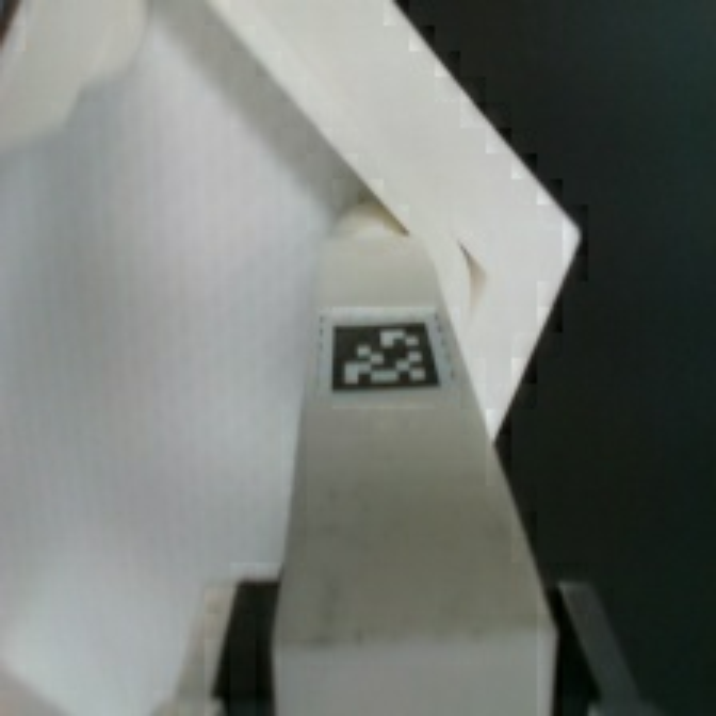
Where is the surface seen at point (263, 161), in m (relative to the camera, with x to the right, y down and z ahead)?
(-0.034, -0.037, 0.172)

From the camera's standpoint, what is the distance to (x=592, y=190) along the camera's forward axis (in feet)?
0.585

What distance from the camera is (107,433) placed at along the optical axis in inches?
7.51

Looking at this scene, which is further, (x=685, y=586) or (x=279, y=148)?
(x=685, y=586)

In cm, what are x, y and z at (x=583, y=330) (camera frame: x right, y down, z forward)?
(8.2, -0.5, 18.8)

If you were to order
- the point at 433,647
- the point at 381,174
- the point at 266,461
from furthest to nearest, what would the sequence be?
the point at 266,461, the point at 381,174, the point at 433,647

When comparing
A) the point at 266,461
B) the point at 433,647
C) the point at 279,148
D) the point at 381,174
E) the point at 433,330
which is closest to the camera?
the point at 433,647

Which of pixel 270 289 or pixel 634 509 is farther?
pixel 634 509

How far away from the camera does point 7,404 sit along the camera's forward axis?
187 mm

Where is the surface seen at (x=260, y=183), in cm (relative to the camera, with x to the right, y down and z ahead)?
(-3.5, -3.3, 17.4)

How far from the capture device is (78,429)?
190 millimetres

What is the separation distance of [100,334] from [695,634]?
0.250m

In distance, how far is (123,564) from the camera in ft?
0.659

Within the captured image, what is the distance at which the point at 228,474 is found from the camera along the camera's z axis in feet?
0.639

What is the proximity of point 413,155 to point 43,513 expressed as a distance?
162mm

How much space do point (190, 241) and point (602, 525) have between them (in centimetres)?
17.1

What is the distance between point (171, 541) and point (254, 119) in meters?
0.099

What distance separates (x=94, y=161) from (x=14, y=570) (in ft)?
0.334

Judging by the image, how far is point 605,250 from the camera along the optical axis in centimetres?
18.3

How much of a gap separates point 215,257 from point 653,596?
0.632ft

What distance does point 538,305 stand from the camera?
0.155 metres

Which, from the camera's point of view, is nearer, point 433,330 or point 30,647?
point 433,330

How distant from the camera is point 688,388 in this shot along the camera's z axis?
0.637 feet
